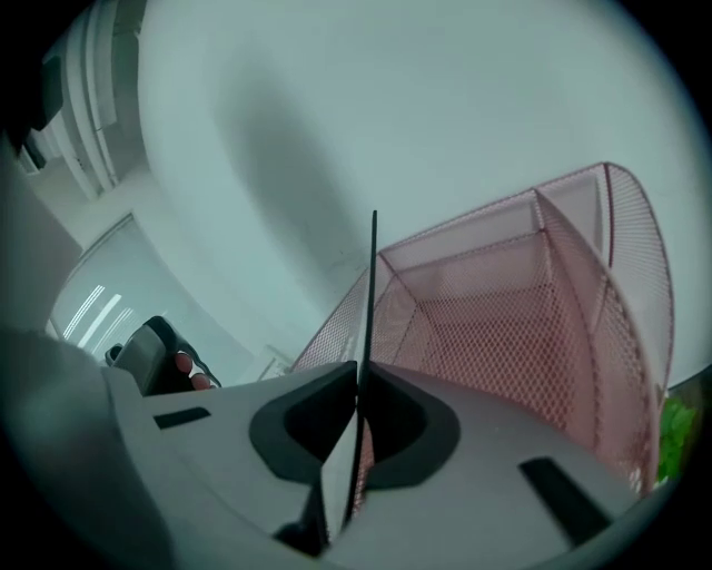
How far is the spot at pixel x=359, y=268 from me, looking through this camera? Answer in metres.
about 0.339 m

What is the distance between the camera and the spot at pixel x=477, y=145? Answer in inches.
about 5.0 in

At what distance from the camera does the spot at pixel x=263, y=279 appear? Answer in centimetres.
about 63.2 cm

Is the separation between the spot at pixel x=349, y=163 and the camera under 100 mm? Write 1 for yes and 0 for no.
0

